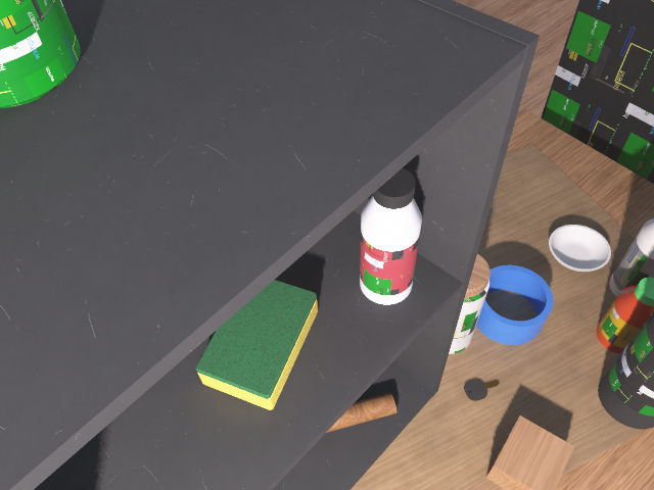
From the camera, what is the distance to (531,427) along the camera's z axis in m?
0.675

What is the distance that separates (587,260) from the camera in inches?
33.69

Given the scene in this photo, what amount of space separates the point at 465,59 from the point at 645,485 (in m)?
0.570

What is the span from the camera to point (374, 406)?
702 millimetres

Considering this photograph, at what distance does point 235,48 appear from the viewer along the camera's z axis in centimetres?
35.6

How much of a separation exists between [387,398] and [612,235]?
0.428 meters

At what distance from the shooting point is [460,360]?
2.540ft

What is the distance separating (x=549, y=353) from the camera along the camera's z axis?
0.777 meters

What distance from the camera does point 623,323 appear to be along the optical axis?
73.0 centimetres

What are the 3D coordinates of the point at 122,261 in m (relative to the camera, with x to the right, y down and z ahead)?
(-0.092, 0.008, 0.264)

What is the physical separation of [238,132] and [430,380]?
491 mm

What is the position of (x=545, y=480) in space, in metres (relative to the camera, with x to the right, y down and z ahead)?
(0.227, 0.246, 0.642)

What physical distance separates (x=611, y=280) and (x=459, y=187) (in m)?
0.471

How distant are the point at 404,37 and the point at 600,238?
614 millimetres

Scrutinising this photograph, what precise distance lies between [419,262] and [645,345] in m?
0.261

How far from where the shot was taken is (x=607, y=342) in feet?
2.533

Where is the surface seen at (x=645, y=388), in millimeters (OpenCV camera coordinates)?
(333, 151, 653)

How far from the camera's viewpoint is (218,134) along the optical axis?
312 millimetres
